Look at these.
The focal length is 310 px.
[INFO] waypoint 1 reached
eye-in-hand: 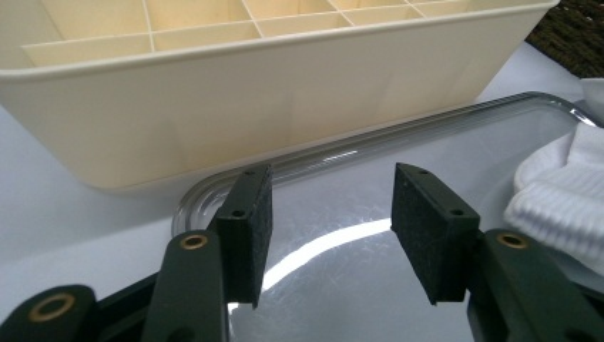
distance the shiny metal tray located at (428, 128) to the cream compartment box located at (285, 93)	11 cm
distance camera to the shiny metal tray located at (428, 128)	21 cm
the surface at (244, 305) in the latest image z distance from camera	13 cm
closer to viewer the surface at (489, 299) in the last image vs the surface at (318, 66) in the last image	the surface at (489, 299) in the last image
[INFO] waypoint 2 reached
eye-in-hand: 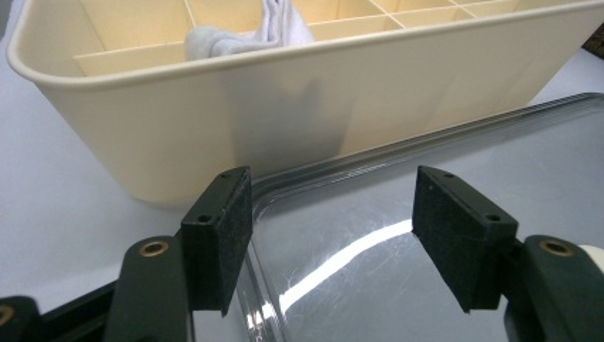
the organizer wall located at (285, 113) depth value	13 cm
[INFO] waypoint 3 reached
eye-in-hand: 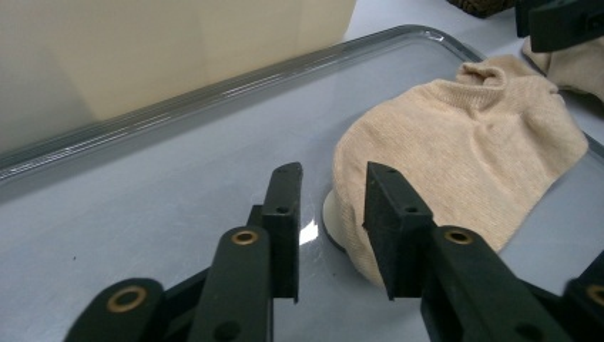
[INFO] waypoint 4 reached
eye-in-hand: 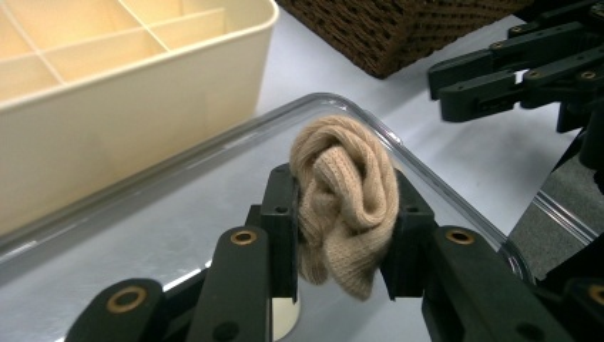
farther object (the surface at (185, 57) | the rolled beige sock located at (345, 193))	the surface at (185, 57)
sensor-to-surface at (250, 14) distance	20 cm
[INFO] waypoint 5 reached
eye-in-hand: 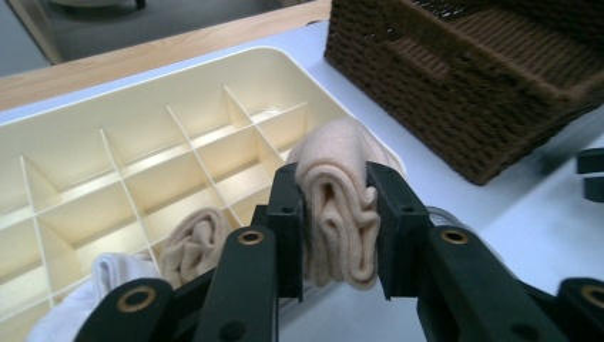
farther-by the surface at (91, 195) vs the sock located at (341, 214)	14 cm
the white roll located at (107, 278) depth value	17 cm
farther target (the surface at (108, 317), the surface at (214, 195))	the surface at (214, 195)
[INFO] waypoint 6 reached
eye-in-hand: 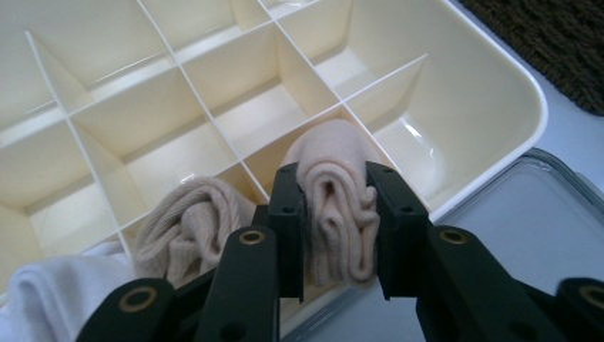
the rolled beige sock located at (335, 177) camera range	9 cm
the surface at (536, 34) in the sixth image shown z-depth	21 cm
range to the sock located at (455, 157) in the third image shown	14 cm
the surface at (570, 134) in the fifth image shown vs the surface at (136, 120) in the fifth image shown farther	the surface at (570, 134) in the fifth image shown
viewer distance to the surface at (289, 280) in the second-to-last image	8 cm
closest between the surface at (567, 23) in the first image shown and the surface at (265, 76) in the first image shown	the surface at (265, 76) in the first image shown
